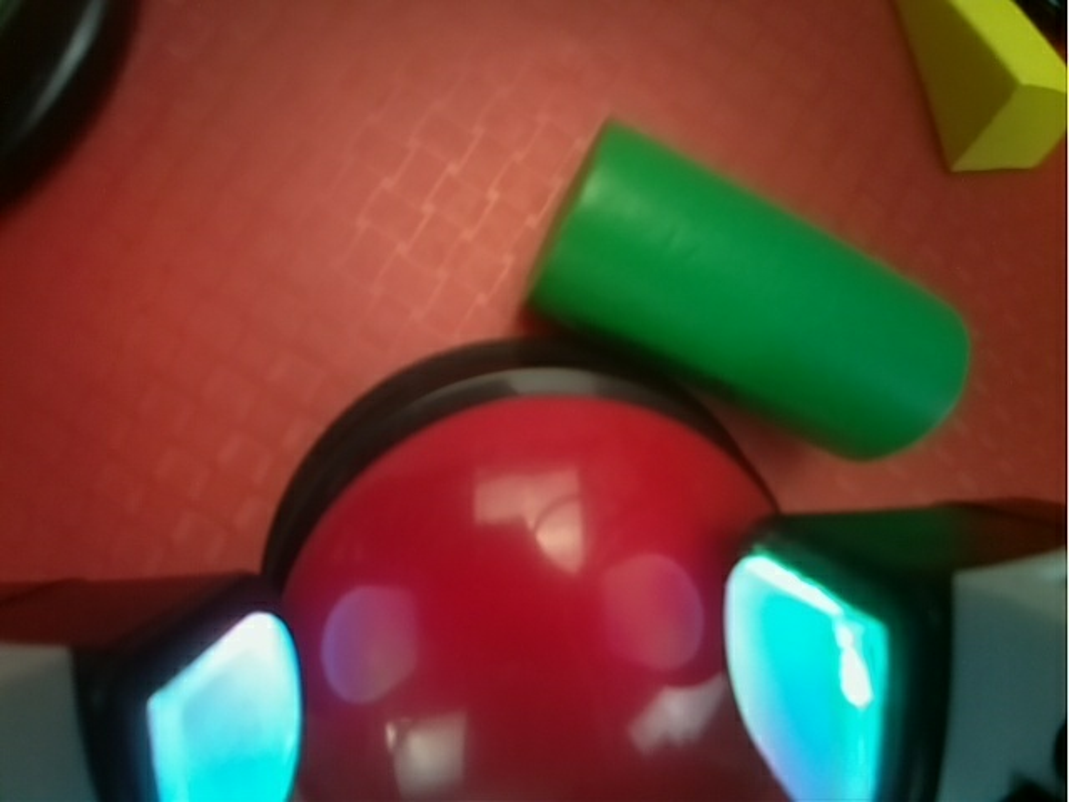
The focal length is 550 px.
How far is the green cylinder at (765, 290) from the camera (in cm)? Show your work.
Real size ≈ 2.6 cm
Endpoints: (718, 392), (800, 218)
Size in pixels = √((800 − 718)² + (392 − 218)²) = 192 px
Distance = focal length × real size ÷ size in pixels = 550 × 2.6 ÷ 192 = 7.4 cm
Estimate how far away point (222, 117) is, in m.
0.090
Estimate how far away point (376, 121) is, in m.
0.092
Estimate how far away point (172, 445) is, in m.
0.091
